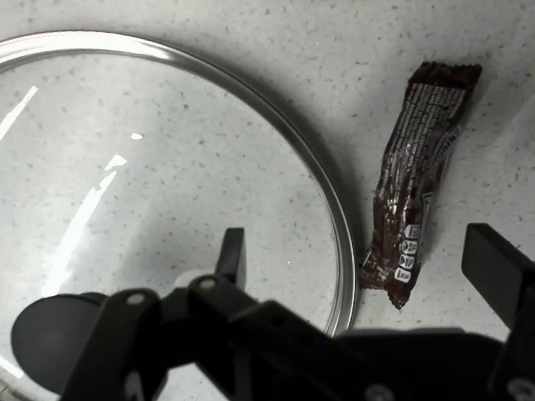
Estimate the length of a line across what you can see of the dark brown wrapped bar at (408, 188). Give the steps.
Real size ≈ 12.0 cm
Opposite edges: (377, 289), (447, 64)
Apparent size = sqrt((447 - 377)^2 + (289 - 64)^2) = 236 px
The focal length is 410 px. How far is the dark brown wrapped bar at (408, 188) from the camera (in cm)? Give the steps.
Distance = focal length * real size / apparent size = 410 * 12.0 / 236 = 20.8 cm
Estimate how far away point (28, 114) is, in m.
0.22
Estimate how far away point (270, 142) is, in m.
0.22
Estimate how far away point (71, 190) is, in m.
0.23
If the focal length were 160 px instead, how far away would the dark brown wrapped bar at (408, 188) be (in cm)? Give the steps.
Distance = focal length * real size / apparent size = 160 * 12.0 / 236 = 8.1 cm
